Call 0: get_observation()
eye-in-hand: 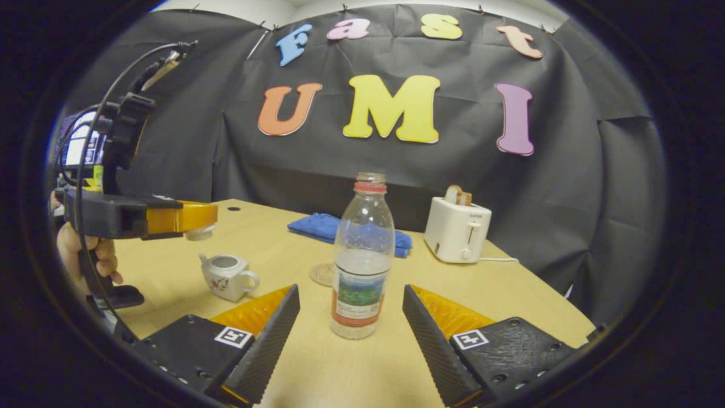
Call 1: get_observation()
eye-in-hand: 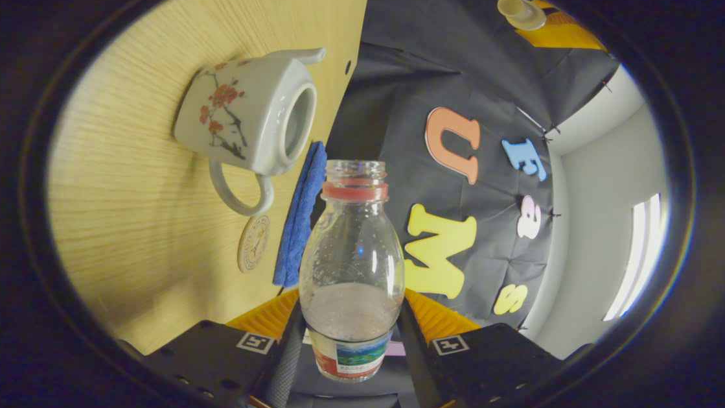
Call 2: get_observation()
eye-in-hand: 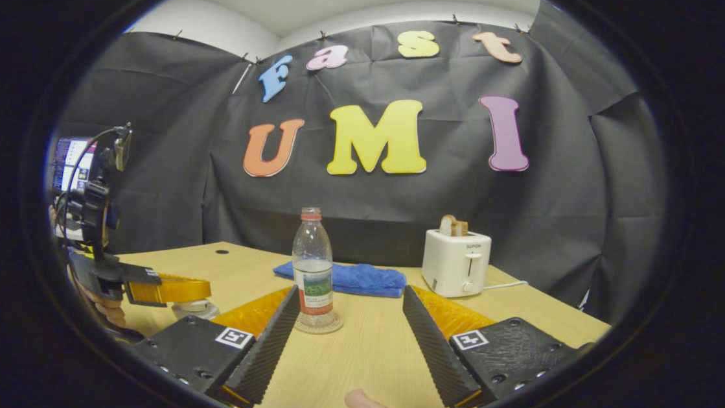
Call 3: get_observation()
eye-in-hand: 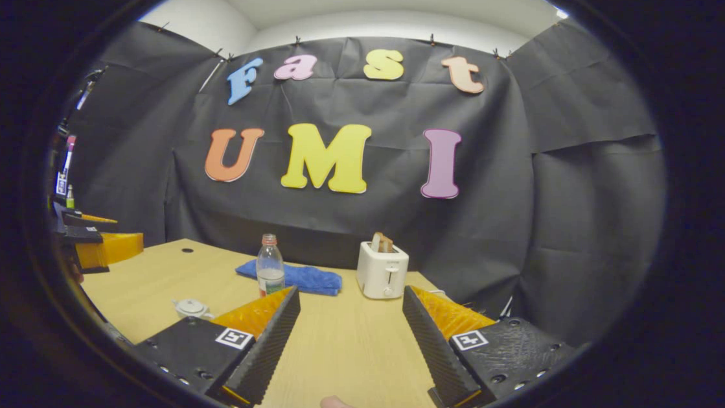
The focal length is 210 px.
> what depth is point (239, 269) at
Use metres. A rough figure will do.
approximately 0.59 m
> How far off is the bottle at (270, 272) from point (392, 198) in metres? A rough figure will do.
approximately 0.53 m
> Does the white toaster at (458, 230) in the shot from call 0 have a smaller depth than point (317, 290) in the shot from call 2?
no
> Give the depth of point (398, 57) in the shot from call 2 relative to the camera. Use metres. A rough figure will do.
approximately 0.71 m
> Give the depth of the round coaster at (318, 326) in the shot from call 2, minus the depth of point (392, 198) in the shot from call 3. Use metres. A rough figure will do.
-0.48 m
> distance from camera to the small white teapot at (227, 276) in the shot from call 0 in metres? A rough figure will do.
approximately 0.23 m
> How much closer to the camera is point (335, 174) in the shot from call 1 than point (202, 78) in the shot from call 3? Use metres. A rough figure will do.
0.79 m
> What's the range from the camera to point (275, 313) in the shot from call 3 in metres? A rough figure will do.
approximately 0.10 m
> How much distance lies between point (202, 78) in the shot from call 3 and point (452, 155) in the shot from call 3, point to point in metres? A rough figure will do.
approximately 1.71 m
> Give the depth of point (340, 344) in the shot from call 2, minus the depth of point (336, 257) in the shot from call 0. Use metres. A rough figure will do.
0.05 m
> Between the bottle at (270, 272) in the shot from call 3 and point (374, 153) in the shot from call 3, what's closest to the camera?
the bottle at (270, 272) in the shot from call 3
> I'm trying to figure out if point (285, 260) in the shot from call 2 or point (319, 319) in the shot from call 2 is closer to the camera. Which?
point (319, 319) in the shot from call 2
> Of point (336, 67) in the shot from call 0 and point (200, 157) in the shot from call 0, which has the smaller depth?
point (336, 67) in the shot from call 0
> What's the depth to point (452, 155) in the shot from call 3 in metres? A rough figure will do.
approximately 0.70 m
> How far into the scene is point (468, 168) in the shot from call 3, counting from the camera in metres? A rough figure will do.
approximately 0.71 m
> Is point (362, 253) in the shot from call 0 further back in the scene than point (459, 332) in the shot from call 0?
yes
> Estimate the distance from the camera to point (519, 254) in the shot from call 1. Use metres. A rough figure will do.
approximately 0.82 m
